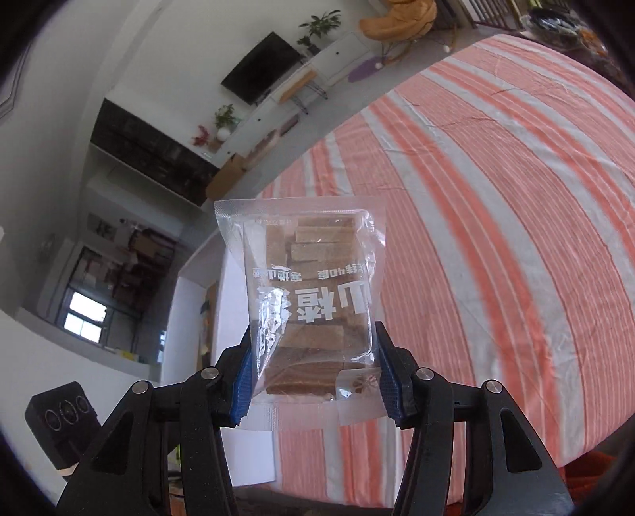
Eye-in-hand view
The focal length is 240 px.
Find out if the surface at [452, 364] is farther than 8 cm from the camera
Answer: Yep
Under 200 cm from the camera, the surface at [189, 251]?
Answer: Nope
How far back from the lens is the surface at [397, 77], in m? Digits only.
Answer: 1.414
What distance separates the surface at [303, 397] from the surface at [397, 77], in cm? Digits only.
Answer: 208.6
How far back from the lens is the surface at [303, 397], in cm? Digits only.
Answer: 9.4
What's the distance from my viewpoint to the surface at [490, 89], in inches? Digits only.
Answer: 10.7
